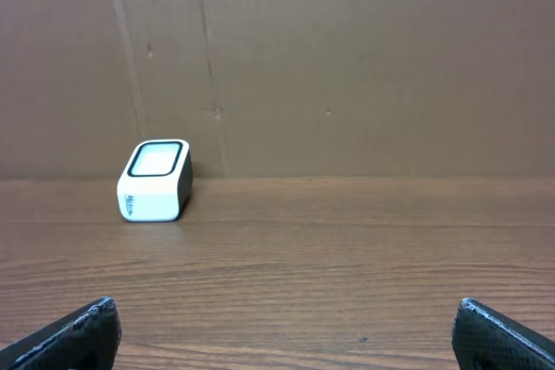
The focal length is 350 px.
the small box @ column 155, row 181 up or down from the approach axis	down
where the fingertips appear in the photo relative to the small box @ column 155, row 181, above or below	below
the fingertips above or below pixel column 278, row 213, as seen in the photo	below
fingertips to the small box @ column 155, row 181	0.45 m
